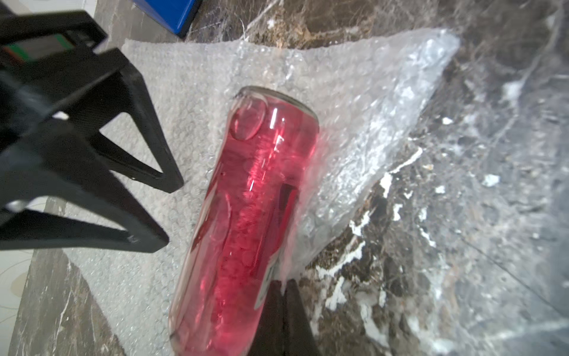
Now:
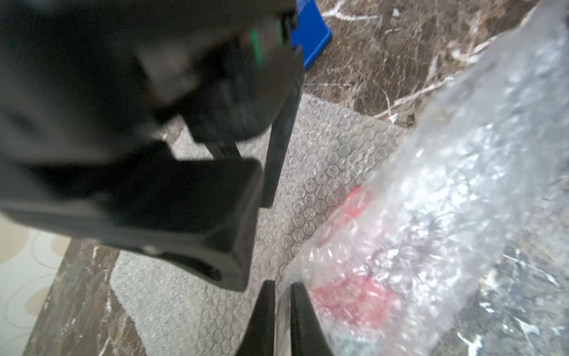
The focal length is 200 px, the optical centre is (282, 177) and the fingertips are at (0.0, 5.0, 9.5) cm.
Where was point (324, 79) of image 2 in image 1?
[203, 23]
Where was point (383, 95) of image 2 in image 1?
[240, 24]
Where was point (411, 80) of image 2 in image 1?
[258, 4]
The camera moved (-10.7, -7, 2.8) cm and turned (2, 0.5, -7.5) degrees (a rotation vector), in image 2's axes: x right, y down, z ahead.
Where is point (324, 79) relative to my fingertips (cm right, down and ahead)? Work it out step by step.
Match in image 1: (203, 23)
Lens distortion: small
Without the rotation = (203, 23) rotated by (-2, -0.5, 7.5) degrees = (223, 25)
Disparity in x = 223 - 324 = -101 px
Pixels from centre = 223 - 282 = -59 px
Depth = (focal length * move right - pixels from centre * move ahead) / disparity = (200 * (-10.7) - (-59) * 2.8) / (-101) = (-2140 - (-165.2)) / (-101) = -1974.8 / (-101) = 19.6 cm
Right of the camera ≈ 4.1 cm
Down from the camera ≈ -9.0 cm
From the fingertips = (right, down, depth) - fingertips = (4.1, -9.0, 19.6) - (0.0, 5.0, 9.5) = (4.1, -14.0, 10.1) cm
If I closed now, would that point be between the fingertips? no
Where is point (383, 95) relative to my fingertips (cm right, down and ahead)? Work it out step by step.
Match in image 1: (240, 24)
Lens distortion: small
Without the rotation = (240, 24) rotated by (-2, -0.5, 7.5) degrees = (259, 30)
Disparity in x = 259 - 383 = -124 px
Pixels from centre = 259 - 282 = -23 px
Depth = (focal length * move right - pixels from centre * move ahead) / disparity = (200 * (-10.7) - (-23) * 2.8) / (-124) = (-2140 - (-64.4)) / (-124) = -2075.6 / (-124) = 16.7 cm
Right of the camera ≈ 8.4 cm
Down from the camera ≈ -6.4 cm
From the fingertips = (right, down, depth) - fingertips = (8.4, -6.4, 16.7) - (0.0, 5.0, 9.5) = (8.4, -11.4, 7.2) cm
If I closed now, would that point be between the fingertips? no
